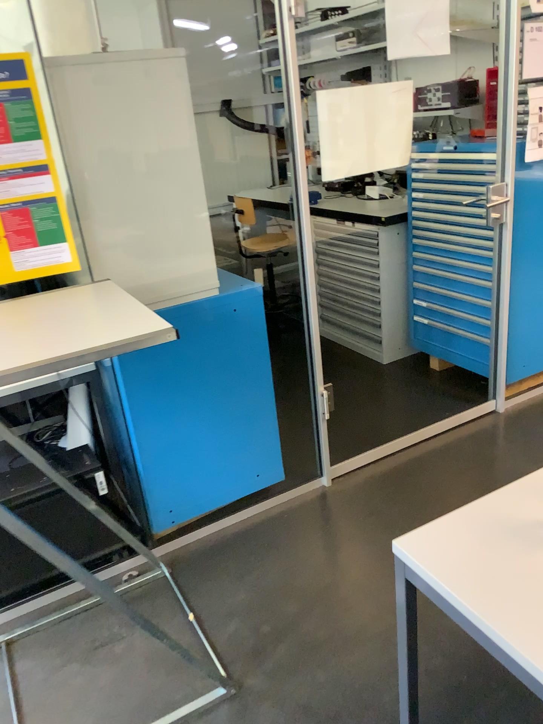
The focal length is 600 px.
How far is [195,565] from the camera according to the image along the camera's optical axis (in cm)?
218

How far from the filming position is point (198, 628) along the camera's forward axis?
1.91 m

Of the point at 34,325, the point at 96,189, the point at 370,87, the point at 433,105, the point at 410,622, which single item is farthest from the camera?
the point at 433,105

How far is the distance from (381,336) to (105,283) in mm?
2270

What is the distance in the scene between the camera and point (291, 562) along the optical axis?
215cm

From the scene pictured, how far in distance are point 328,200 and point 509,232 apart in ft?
4.33

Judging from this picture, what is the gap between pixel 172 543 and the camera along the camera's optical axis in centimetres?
229

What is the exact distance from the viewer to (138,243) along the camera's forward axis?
6.43ft

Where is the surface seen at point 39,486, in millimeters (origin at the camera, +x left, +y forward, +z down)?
(849, 2213, 488)

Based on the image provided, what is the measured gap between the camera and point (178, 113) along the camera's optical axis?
74.2 inches

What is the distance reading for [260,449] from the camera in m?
2.44

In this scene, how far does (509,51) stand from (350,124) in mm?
806

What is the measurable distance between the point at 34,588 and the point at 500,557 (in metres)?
1.68

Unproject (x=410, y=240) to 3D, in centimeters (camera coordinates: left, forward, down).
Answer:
(-81, 348, -66)

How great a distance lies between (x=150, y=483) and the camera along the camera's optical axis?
2225 mm

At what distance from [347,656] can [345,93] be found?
1845 mm

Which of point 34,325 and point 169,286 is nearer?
point 34,325

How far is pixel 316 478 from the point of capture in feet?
8.51

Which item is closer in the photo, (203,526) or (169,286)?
(169,286)

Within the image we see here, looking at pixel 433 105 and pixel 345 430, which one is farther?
pixel 433 105

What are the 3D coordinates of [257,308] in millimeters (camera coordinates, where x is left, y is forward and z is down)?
(49, 2273, -173)

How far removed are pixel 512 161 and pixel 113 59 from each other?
67.4 inches

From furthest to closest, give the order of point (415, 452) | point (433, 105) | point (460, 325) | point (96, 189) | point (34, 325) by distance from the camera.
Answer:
point (433, 105) > point (460, 325) > point (415, 452) > point (96, 189) > point (34, 325)
